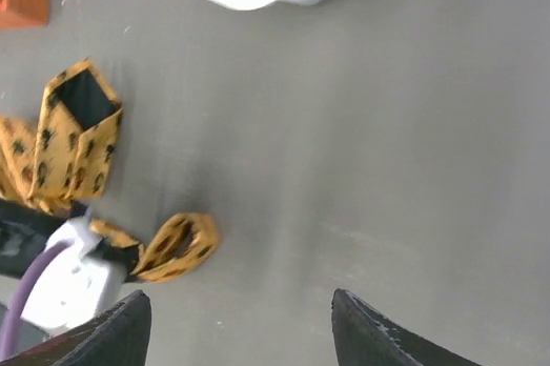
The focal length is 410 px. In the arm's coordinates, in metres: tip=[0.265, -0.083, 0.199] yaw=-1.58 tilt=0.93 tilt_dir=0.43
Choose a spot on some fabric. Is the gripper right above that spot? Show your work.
Fabric: at (46, 165)
Spot straight below the gripper: (368, 259)
Error right in the image ≈ -0.302 m
Error up in the image ≈ 0.082 m
Image right, in the arm's axes = (cos(yaw), sin(yaw)) = (cos(-1.58), sin(-1.58)) = (-0.009, -1.000)
Image up, in the arm's axes = (-sin(yaw), cos(yaw)) = (1.000, -0.009)
Move = error right × image right + error up × image up = -0.302 × (-0.009, -1.000) + 0.082 × (1.000, -0.009) = (0.085, 0.301) m
New position = tip + move = (0.265, -0.083) + (0.085, 0.301) = (0.350, 0.218) m
Distance to move = √(0.085² + 0.301²) = 0.313 m
Lined up (within 0.02 m)? 0.313 ≥ 0.02, so no
